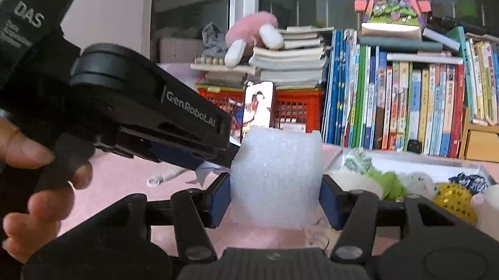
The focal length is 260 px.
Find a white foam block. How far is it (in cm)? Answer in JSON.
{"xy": [276, 176], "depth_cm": 12.8}
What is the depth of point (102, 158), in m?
0.463
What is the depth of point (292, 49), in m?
0.648
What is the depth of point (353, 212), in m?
0.078
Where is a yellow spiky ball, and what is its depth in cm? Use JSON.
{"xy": [451, 201], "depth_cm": 26.4}
